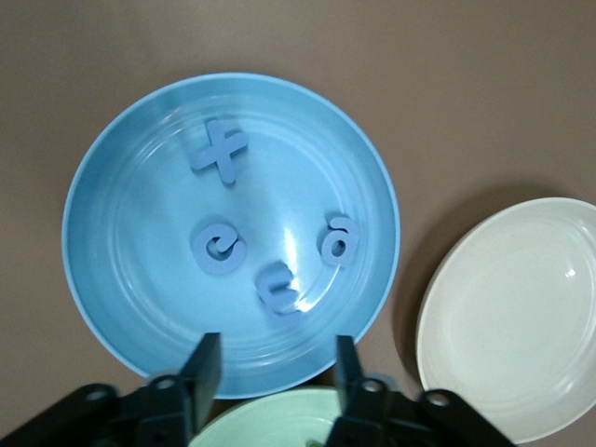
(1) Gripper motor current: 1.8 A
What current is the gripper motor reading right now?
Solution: 1.8 A
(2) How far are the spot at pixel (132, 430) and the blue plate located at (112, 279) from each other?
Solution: 12.8 cm or so.
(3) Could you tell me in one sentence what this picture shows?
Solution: A robot gripper's two black fingers reach over a brownish surface holding a blue plate with four small blue character shapes on it, beside a white plate and a partly visible pale green dish.
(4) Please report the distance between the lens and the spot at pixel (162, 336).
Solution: Around 22.4 cm.
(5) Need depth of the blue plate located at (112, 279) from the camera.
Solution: About 21.2 cm from the camera.
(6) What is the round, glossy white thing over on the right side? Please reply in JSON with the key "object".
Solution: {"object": "white plate"}
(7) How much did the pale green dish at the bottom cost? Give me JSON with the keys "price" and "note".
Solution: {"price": null, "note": "The price can't be told from the photo."}
